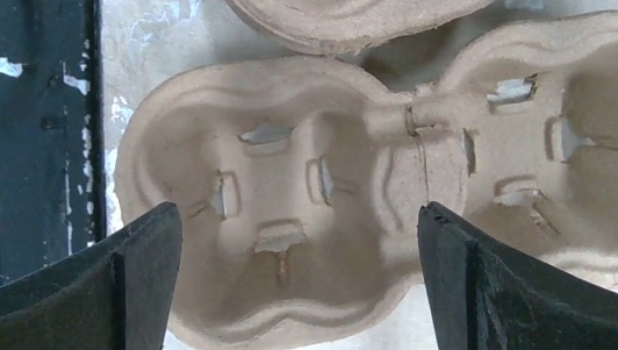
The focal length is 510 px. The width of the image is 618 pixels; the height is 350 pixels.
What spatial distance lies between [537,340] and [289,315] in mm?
117

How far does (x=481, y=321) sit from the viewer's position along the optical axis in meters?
0.10

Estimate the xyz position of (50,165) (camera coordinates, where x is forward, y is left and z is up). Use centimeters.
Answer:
(21.2, 11.0, 0.4)

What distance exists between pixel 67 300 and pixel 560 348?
73 mm

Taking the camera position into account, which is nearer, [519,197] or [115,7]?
[115,7]

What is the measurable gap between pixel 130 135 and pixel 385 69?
10.9 centimetres

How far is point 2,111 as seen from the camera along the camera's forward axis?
205mm

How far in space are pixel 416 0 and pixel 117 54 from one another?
127 millimetres

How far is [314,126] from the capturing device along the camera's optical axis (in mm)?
205

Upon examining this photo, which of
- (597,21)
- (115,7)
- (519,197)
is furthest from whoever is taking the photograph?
(519,197)

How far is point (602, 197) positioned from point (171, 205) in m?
0.18

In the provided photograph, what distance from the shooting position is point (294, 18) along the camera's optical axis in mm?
142

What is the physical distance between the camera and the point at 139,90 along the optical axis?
0.693 ft

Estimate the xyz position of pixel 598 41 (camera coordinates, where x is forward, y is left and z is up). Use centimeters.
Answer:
(17.9, -10.4, 4.8)

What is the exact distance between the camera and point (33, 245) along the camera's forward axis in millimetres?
218

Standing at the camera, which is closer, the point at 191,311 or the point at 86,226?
the point at 191,311

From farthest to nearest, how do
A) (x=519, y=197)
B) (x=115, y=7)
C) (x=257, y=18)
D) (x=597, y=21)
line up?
(x=519, y=197) > (x=115, y=7) > (x=597, y=21) > (x=257, y=18)

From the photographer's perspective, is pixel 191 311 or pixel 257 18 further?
pixel 191 311

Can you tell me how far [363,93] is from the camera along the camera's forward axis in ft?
0.56

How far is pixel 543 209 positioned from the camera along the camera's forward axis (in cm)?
22.6

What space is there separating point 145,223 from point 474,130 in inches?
6.18

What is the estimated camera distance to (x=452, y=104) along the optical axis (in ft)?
0.58

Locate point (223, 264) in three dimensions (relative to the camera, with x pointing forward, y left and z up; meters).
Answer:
(0.210, 0.035, -0.037)
